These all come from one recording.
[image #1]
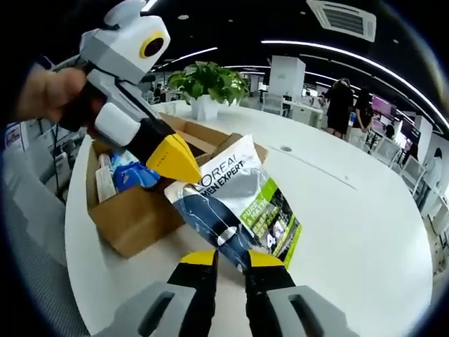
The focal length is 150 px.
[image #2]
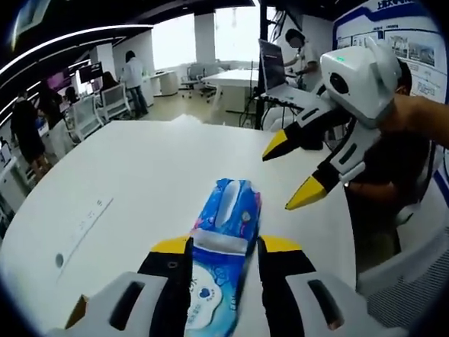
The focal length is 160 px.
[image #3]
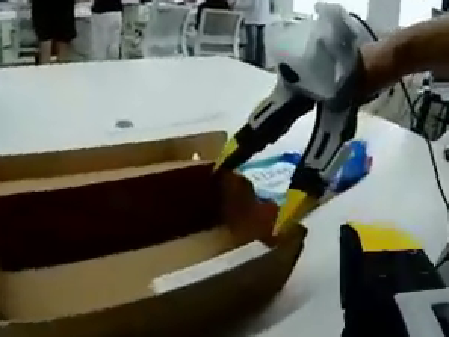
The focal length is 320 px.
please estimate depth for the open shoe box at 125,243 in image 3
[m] About 0.367 metres from the camera.
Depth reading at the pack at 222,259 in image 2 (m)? That's 0.211 metres.
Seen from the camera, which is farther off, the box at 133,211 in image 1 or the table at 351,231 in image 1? Farther: the table
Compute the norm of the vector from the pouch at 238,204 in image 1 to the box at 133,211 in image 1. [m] About 0.106 metres apart.
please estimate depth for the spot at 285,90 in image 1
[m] Roughly 4.299 metres.
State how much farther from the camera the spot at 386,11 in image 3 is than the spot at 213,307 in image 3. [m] Around 3.964 metres deeper.
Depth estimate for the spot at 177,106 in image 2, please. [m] Close to 3.336 metres.
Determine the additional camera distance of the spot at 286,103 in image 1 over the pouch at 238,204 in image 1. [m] 2.607 metres behind.
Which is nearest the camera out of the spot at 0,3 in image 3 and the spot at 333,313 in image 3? Closer: the spot at 333,313 in image 3
